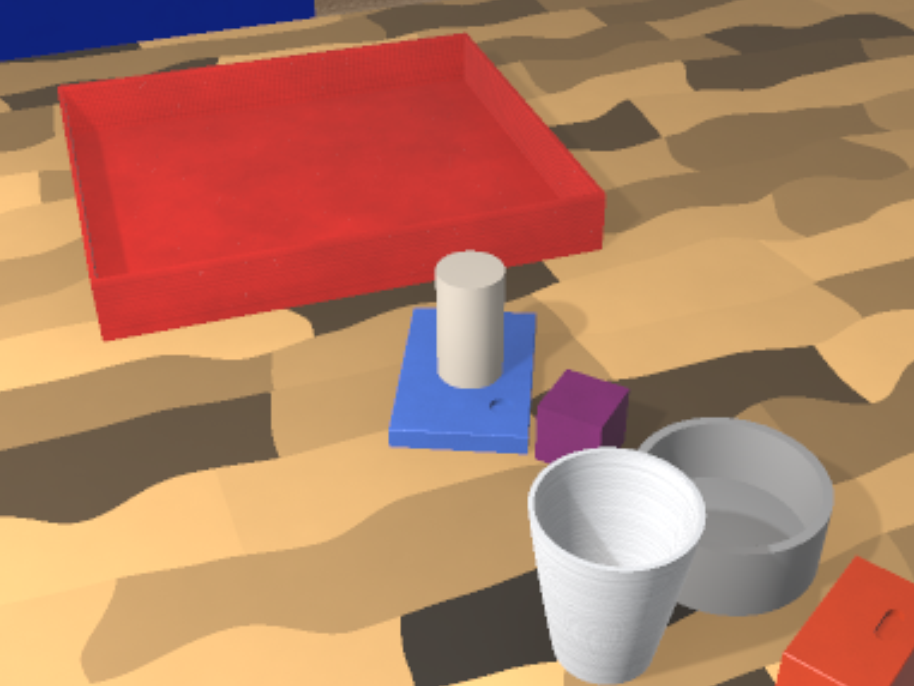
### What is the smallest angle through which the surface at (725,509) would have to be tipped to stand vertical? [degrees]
90°

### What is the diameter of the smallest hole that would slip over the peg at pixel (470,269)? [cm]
3.7 cm

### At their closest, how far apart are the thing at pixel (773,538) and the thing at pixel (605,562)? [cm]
1.2 cm

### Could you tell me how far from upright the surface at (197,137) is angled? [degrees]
90°

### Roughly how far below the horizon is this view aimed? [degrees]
36°

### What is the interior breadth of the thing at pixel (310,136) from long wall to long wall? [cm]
27.5 cm

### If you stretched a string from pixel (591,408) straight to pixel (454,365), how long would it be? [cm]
8.6 cm

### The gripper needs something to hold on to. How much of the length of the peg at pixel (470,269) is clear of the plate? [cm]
6.7 cm

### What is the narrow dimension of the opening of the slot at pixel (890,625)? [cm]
0.8 cm

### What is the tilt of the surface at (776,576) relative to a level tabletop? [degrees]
89°

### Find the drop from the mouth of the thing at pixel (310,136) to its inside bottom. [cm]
3.9 cm

